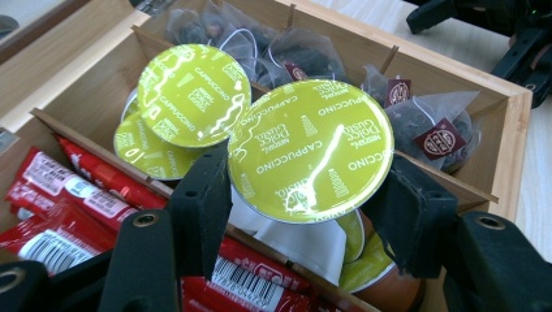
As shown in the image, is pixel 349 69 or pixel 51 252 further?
pixel 349 69

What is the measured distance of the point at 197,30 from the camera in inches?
7.37

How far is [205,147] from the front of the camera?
5.29 inches

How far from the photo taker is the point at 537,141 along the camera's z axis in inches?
9.53

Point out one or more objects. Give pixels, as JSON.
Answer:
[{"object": "round green-lidded cappuccino capsule", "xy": [311, 151]}]

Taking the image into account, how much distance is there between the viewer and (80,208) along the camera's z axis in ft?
0.40

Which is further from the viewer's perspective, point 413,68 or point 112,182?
point 413,68

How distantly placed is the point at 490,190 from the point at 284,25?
0.16 meters

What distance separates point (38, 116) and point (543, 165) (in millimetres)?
350

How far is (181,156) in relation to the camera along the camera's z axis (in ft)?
0.49

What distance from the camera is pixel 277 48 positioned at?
18.4 cm

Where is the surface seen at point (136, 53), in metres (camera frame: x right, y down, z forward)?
(-0.087, -0.063, 0.174)

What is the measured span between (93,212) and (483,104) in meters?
0.22

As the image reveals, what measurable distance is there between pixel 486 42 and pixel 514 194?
228mm

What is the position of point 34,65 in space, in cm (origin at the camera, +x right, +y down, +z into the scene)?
(-12.1, -4.5, 14.1)

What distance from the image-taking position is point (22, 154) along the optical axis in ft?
0.45

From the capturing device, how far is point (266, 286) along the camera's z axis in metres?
0.11
